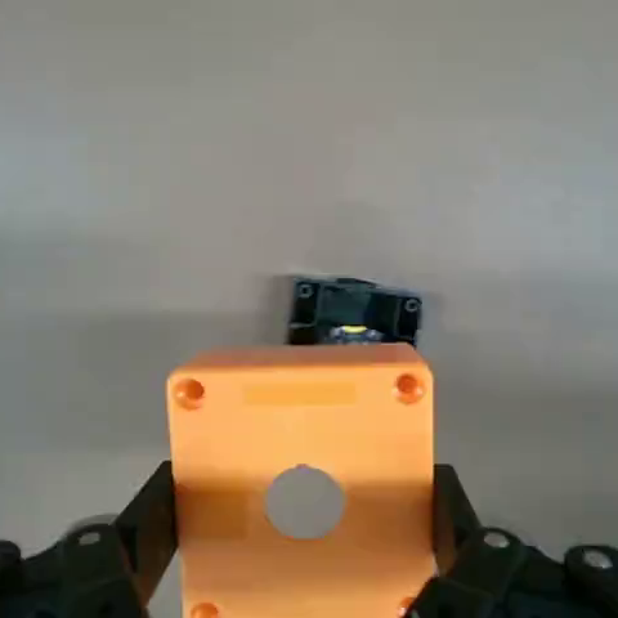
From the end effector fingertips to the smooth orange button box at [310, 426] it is 3.2 centimetres.
